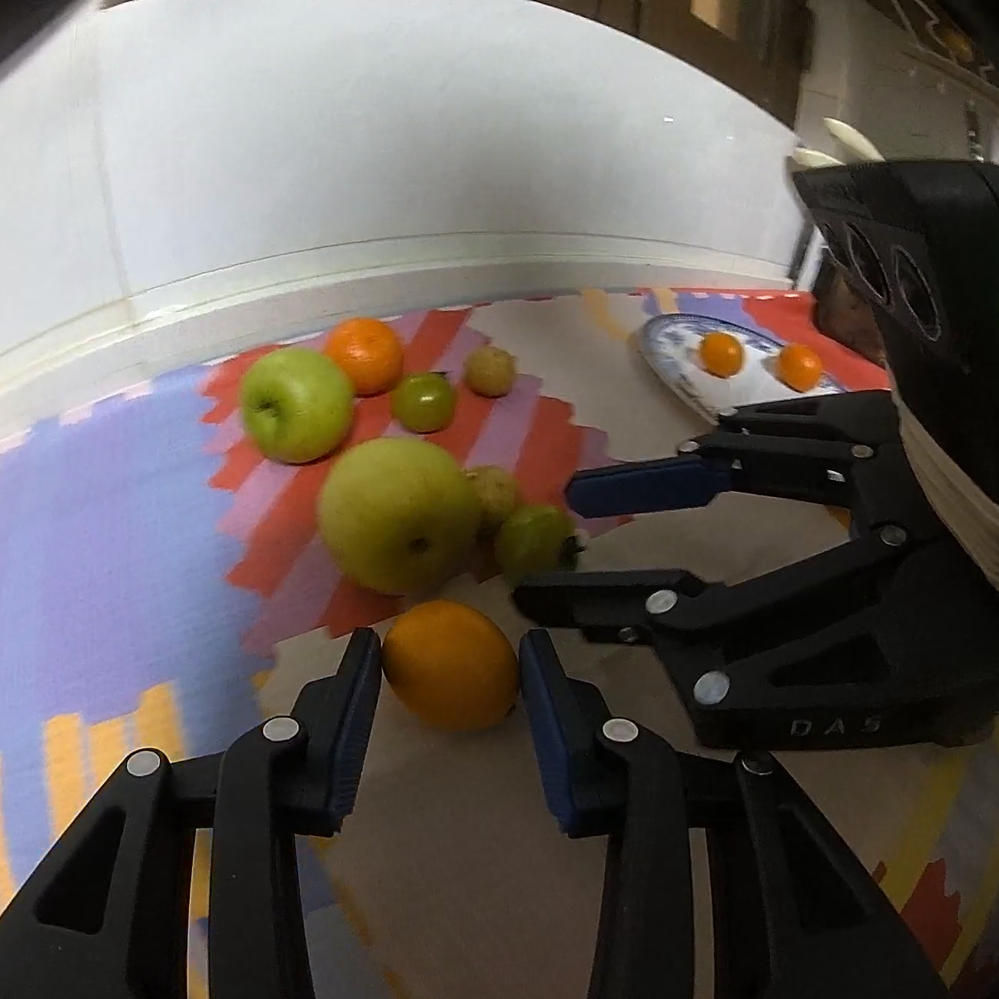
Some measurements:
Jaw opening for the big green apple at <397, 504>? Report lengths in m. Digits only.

0.046

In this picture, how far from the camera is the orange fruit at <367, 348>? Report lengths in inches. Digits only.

8.5

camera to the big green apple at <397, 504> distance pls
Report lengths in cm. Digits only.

13.0

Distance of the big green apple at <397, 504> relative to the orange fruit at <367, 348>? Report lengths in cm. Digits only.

12.0

